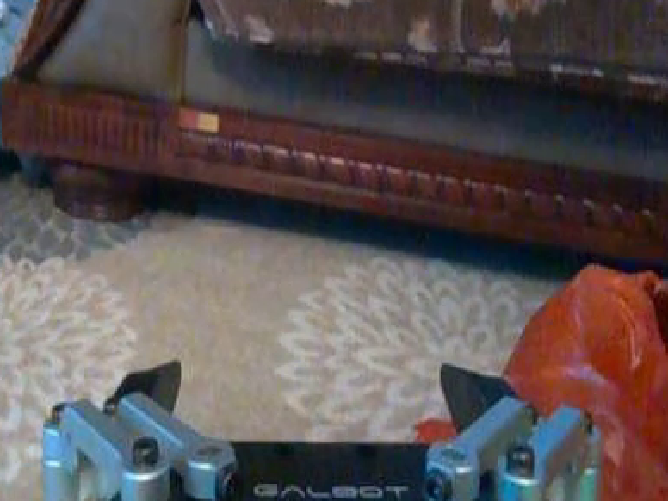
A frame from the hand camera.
Q1. quick q: the spot at 181,4 farther from cam than the spot at 574,329?
A1. yes

Q2. If I drew a straight line from the spot at 214,135 to the spot at 352,26, how long would it be?
A2. Around 23.8 centimetres.

Q3. Compute the depth of the spot at 214,135 in camera coordinates.
A3. Looks like 76.9 centimetres.

Q4. Which object, the spot at 314,11 or the spot at 30,62, has more distance to the camera?
A4. The spot at 30,62 lies farther out.

Q5. What distance separates the spot at 352,26 from the camera?
A5. It's about 64.5 centimetres away.

Q6. Quick one: depth of the spot at 381,28?
A6. I'd estimate 64.3 centimetres.

Q7. how far the spot at 314,11 from the spot at 574,329
A7. About 44.9 centimetres.

